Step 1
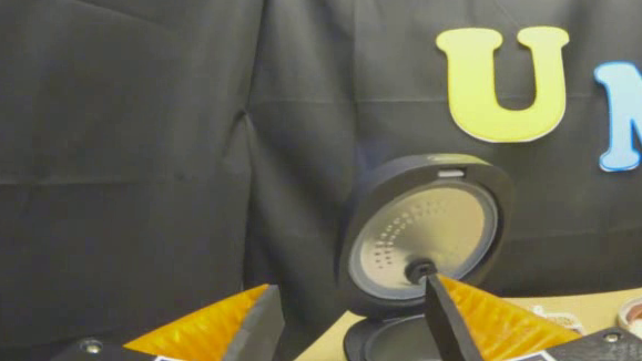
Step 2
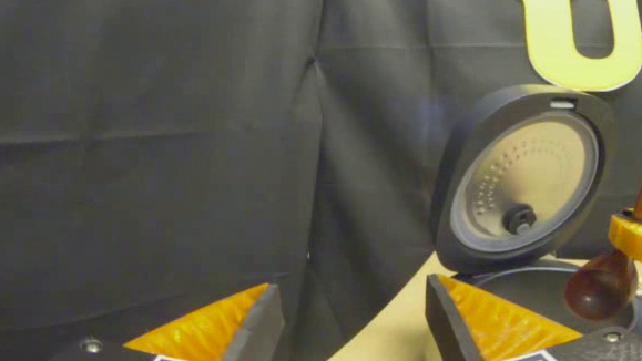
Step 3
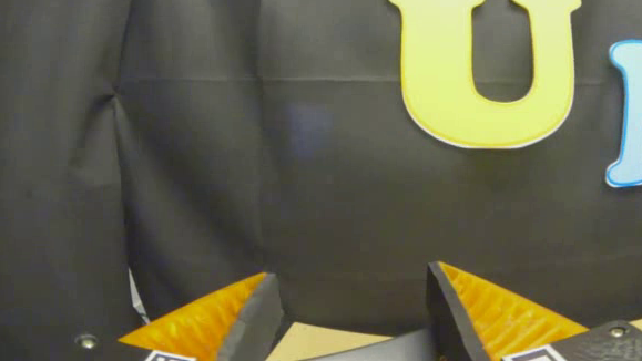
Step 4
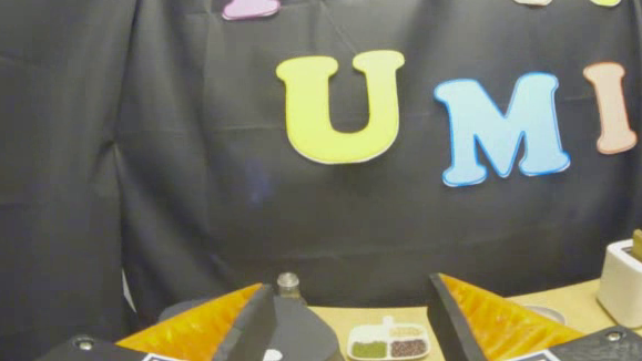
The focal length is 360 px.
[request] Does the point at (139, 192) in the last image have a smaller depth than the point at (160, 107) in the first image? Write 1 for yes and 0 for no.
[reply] 0
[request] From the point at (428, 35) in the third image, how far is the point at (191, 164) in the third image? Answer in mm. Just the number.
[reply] 485
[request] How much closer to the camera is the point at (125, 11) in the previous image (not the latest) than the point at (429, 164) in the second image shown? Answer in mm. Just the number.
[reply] 279
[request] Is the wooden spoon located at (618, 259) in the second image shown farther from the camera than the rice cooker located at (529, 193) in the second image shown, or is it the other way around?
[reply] rice cooker
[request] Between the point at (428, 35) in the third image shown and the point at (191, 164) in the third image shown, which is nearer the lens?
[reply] point at (428, 35) in the third image shown
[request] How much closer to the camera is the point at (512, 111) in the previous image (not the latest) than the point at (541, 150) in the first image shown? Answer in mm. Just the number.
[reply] 248
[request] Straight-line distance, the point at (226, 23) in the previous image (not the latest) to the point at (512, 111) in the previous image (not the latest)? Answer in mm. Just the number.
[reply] 519
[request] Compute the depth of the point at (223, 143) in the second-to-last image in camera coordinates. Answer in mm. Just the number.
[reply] 602
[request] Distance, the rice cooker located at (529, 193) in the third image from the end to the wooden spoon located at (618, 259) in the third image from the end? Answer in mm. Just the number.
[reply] 170
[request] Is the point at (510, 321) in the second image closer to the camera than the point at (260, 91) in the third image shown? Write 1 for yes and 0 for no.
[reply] 1
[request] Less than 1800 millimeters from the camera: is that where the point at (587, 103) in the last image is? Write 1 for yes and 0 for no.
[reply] 1
